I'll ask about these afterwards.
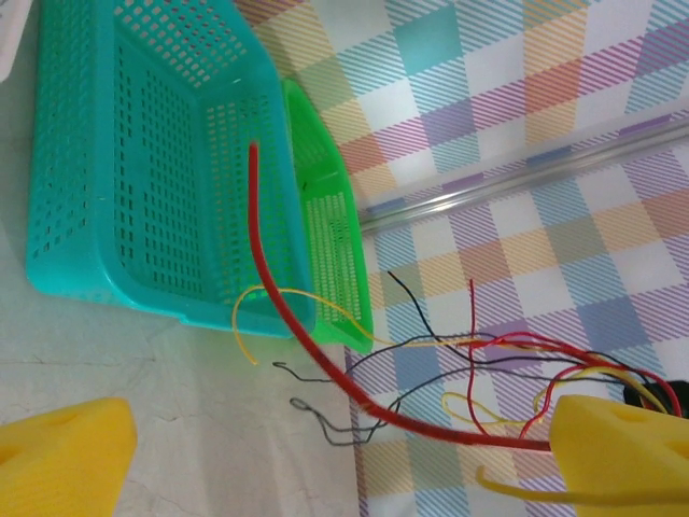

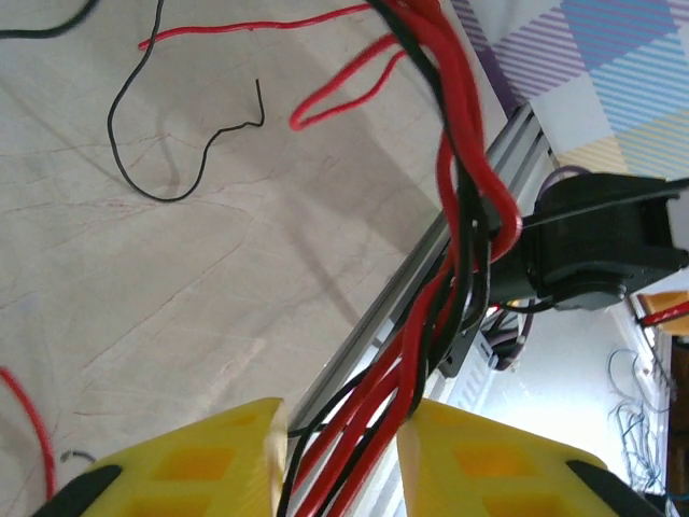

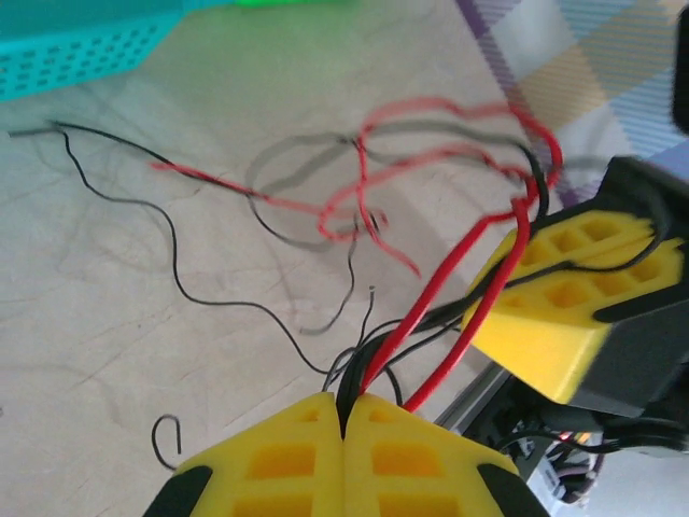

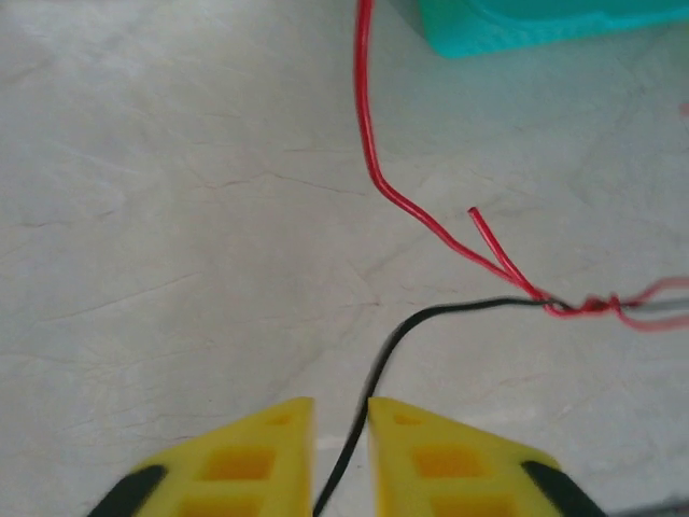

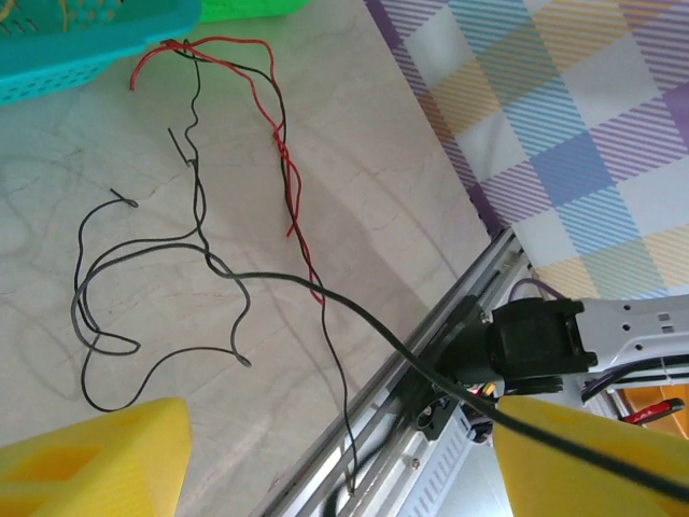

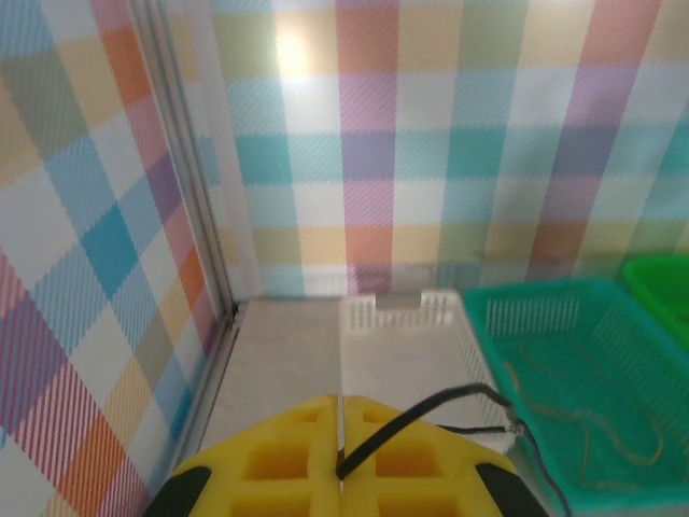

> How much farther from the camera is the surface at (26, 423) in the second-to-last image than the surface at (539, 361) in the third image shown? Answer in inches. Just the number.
4.1
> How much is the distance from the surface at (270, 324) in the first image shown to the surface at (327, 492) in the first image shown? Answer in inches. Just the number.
14.7
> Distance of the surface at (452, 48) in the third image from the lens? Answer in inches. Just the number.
20.2
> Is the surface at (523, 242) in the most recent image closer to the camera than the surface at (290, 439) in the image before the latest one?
No.
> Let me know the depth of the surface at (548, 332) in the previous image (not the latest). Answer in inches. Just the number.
14.8
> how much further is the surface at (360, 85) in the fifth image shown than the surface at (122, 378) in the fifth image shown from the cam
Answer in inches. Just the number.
10.8
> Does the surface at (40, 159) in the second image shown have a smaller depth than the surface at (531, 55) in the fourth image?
Yes.
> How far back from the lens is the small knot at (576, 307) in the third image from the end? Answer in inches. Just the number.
10.9
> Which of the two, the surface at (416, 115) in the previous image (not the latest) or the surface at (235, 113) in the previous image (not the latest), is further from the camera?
surface at (416, 115) in the previous image (not the latest)
